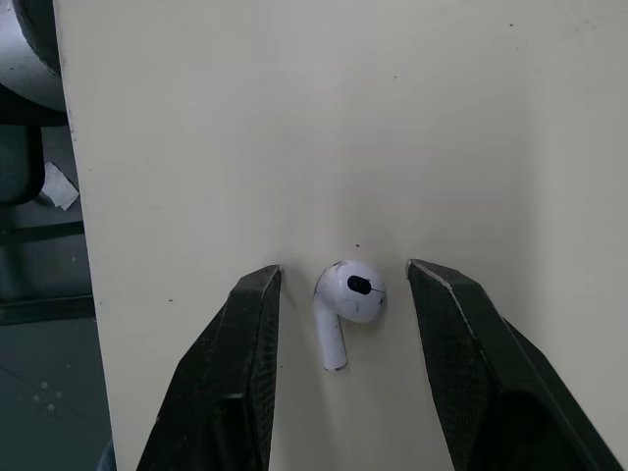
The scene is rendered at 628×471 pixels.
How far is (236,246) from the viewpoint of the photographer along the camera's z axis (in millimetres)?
106

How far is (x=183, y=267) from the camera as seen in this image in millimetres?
108

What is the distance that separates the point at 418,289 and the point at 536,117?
2.23 inches

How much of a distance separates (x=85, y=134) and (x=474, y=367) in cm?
11.3

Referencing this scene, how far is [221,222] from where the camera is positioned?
0.348 ft

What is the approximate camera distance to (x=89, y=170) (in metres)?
0.11

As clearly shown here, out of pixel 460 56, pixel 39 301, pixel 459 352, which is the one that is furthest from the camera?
pixel 39 301

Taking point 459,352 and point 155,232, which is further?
point 155,232

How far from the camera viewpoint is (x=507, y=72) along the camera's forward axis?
98mm

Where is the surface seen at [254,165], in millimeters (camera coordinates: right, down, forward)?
(-16, -19, 104)

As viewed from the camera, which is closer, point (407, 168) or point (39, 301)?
point (407, 168)

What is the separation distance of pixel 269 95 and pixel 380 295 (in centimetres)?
6.0

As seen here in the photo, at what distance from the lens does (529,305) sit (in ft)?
0.34

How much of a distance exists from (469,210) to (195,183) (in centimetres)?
7.4

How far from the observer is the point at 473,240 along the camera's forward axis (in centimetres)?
10.2

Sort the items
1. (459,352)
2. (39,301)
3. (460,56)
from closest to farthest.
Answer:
(459,352)
(460,56)
(39,301)

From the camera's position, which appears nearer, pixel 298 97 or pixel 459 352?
pixel 459 352

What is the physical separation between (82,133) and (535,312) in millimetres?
135

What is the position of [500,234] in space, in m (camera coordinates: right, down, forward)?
(0.050, -0.001, 0.102)

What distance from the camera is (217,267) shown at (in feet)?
0.35

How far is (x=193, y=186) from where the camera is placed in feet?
0.35

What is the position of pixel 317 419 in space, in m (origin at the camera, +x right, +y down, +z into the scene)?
(0.001, 0.052, 0.108)

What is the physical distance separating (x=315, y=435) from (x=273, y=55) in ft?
0.34
